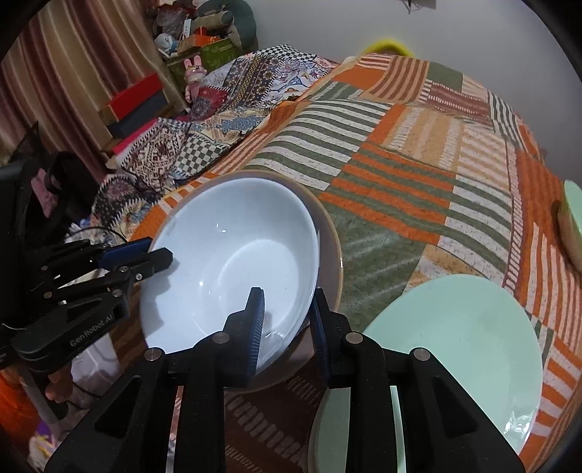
[request] Let me know the depth of the point at (339, 195). No need to be exact. Tell me briefly.
[reply] 207 millimeters, roughly.
[request] Depth comparison between the point at (94, 214) and the point at (254, 338): which is farther? Tell me briefly.
[reply] The point at (94, 214).
[request] Depth-wise, which is further back, the point at (386, 209) or the point at (422, 313)? Answer in a sentence.
[reply] The more distant is the point at (386, 209).
[request] In terms of distance from the camera, does the point at (399, 236) exceed the point at (423, 75)? Write 1 for yes and 0 for no.
[reply] 0
